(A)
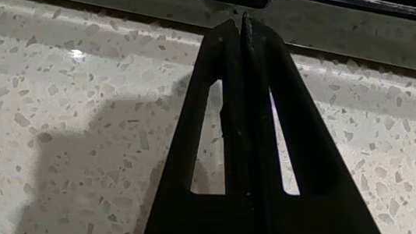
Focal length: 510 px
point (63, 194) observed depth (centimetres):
19
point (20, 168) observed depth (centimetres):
19
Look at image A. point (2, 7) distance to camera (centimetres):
21
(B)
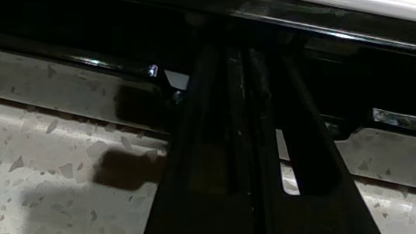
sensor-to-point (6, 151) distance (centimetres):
16
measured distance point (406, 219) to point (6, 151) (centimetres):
12
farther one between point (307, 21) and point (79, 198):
point (79, 198)
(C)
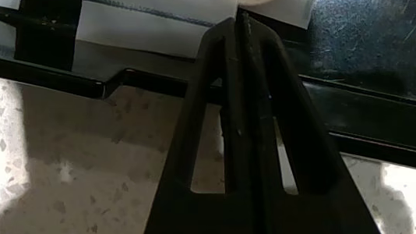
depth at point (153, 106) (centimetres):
16
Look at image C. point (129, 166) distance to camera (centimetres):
17
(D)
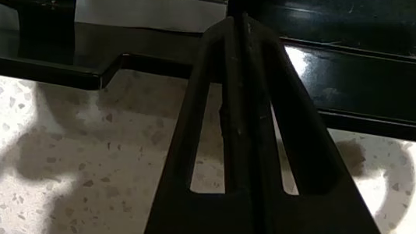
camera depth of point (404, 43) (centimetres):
16
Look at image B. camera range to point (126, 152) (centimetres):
16
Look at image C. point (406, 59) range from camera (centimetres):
16
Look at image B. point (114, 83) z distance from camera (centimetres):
12
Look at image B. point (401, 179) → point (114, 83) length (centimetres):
8
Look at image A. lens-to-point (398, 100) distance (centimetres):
20
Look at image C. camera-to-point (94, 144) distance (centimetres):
17
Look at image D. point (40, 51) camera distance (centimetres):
13
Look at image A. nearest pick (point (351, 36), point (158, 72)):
point (351, 36)
